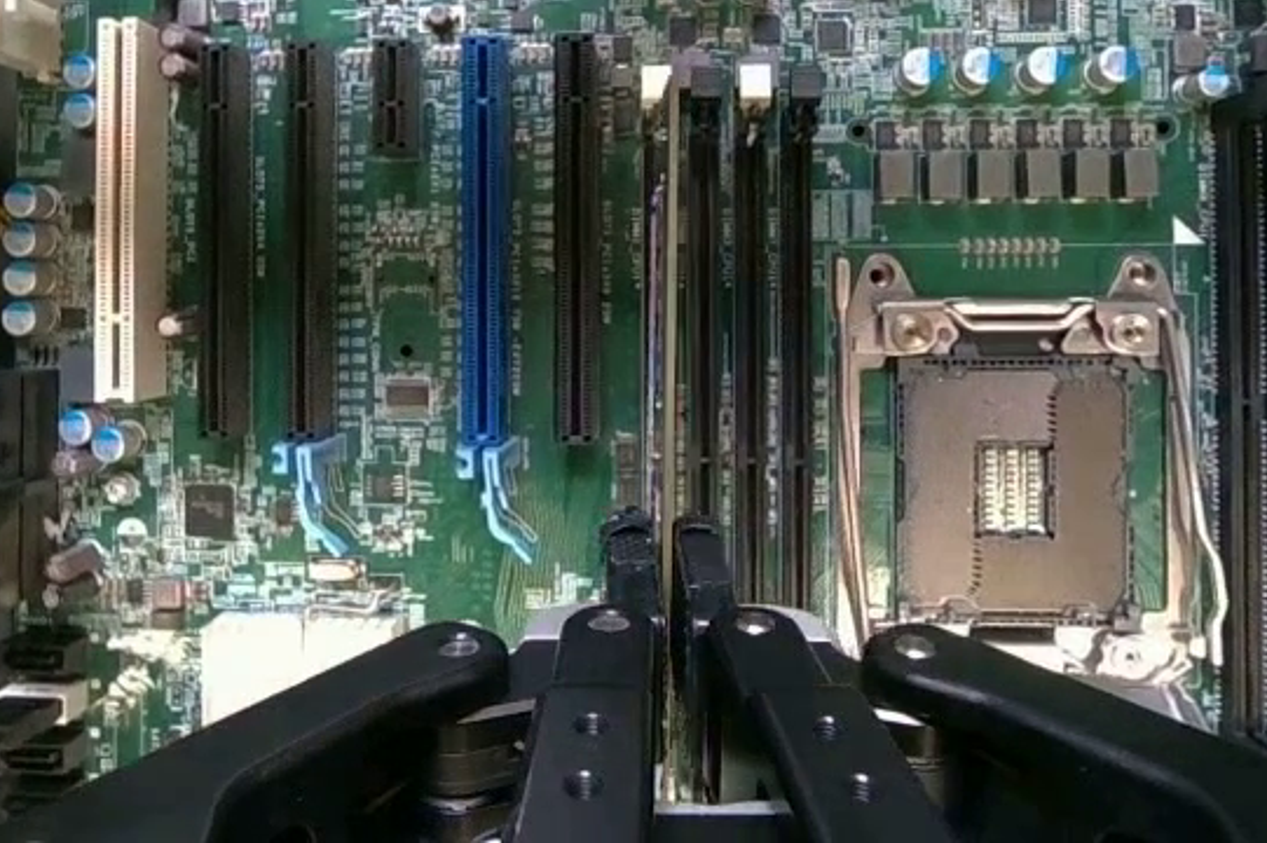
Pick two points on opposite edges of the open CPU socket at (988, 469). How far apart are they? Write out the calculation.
True span ≈ 7.5 cm
Edge pixels: (841, 469), (1195, 469)
Span in the image = 1195 - 841 = 354 px
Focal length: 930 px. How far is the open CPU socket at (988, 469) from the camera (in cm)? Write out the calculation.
Depth = focal length * true span / span in the image = 930 * 7.5 / 354 = 19.7 cm
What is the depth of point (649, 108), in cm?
19.5
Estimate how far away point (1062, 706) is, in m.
0.09
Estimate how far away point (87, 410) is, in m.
0.21
